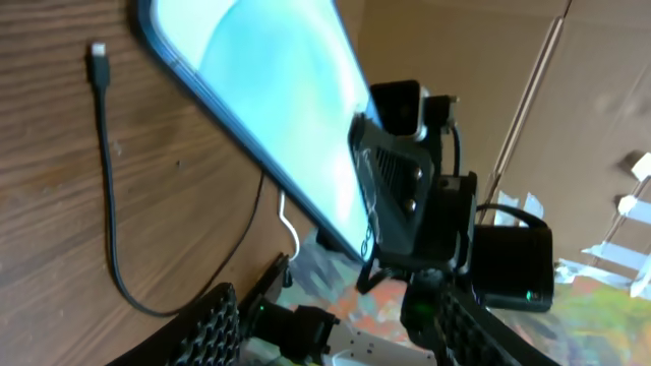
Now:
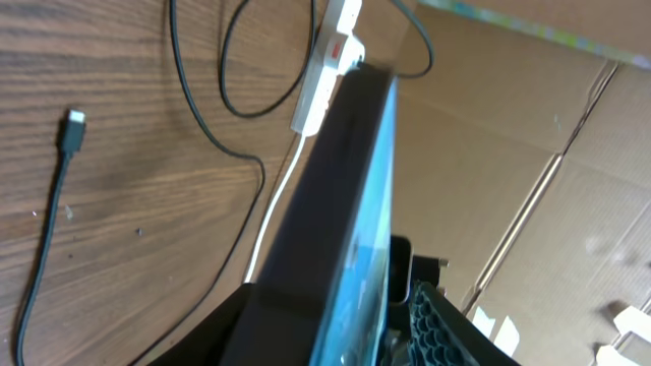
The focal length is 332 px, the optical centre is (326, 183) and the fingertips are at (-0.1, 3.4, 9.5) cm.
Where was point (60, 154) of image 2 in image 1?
[95, 89]
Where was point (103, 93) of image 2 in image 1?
[111, 24]
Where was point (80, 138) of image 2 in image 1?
[107, 73]
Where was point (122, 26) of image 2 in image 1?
out of view
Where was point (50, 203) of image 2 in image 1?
[101, 140]
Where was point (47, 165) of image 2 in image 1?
[87, 102]
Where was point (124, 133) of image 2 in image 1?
[142, 66]
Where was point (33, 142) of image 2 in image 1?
[70, 80]
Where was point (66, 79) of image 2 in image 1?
[77, 13]
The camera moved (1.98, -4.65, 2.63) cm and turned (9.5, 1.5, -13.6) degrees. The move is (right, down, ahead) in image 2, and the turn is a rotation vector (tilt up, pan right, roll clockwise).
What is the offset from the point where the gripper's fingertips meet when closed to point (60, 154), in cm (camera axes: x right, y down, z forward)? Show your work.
Match in image 1: (95, 89)
Lens distortion: small
With the camera's turn undone = (95, 89) rotated by (-9.5, -1.5, 13.6) degrees = (114, 94)
Shift in y = 94 - 154 = -60 px
Pixels from centre = 94 - 183 = -89 px
Depth = (focal length * move down - pixels from centre * move ahead) / shift = (332 * (-4.65) - (-89) * 2.63) / (-60) = (-1543.8 - (-234.07)) / (-60) = -1309.73 / (-60) = 21.8 cm
Right of the camera: about -17.7 cm
Down from the camera: about -2.0 cm
Offset = (right, down, depth) - fingertips = (-17.7, -2.0, 21.8) - (-0.1, 3.4, 9.5) = (-17.6, -5.4, 12.3) cm
Between the fingers? no
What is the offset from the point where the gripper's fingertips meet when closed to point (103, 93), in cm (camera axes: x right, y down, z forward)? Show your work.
Match in image 1: (111, 24)
Lens distortion: small
With the camera's turn undone = (111, 24) rotated by (-9.5, -1.5, 13.6) degrees = (150, 42)
Shift in y = 42 - 93 = -51 px
Pixels from centre = 42 - 183 = -141 px
Depth = (focal length * move down - pixels from centre * move ahead) / shift = (332 * (-4.65) - (-141) * 2.63) / (-51) = (-1543.8 - (-370.83)) / (-51) = -1172.97 / (-51) = 23.0 cm
Right of the camera: about -15.7 cm
Down from the camera: about -6.4 cm
Offset = (right, down, depth) - fingertips = (-15.7, -6.4, 23.0) - (-0.1, 3.4, 9.5) = (-15.6, -9.8, 13.5) cm
Between the fingers? no
